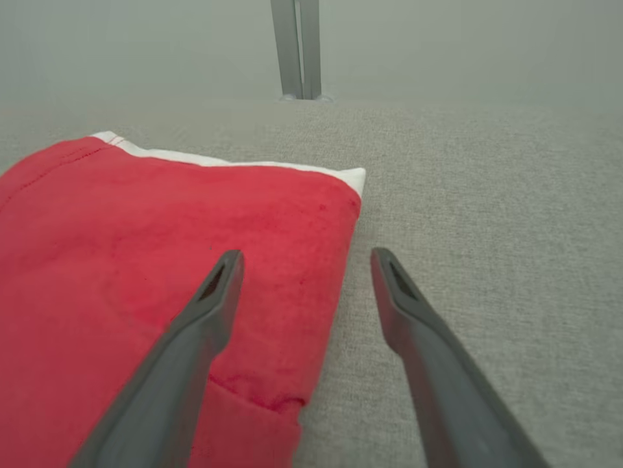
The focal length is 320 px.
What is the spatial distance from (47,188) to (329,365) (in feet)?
0.482

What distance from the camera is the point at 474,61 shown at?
0.516 m

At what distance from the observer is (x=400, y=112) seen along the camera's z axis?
293 mm

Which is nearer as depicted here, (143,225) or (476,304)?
(143,225)

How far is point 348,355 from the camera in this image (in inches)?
5.28

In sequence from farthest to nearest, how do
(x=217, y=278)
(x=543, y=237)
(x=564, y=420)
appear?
(x=543, y=237)
(x=564, y=420)
(x=217, y=278)

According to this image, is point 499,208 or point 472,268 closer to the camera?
point 472,268

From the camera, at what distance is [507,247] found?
17.0 centimetres

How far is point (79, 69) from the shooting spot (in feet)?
2.130

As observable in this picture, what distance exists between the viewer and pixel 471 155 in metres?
0.229

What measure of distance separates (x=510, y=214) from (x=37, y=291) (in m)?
0.226

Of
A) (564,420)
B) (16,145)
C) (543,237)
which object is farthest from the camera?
(16,145)

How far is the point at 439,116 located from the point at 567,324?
199mm

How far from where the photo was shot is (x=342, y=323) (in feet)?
0.471

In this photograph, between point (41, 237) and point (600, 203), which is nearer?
point (41, 237)

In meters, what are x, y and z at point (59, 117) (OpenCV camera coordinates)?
(-0.264, -0.122, 0.314)

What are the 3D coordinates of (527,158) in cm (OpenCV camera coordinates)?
(14.8, -5.2, 22.5)

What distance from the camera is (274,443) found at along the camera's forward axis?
0.306ft

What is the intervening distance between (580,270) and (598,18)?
50.7 centimetres

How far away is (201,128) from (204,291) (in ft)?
0.737

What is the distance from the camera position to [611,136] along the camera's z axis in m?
0.246

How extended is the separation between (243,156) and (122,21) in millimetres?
558

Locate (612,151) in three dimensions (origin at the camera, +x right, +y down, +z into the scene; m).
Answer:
(0.215, -0.059, 0.232)
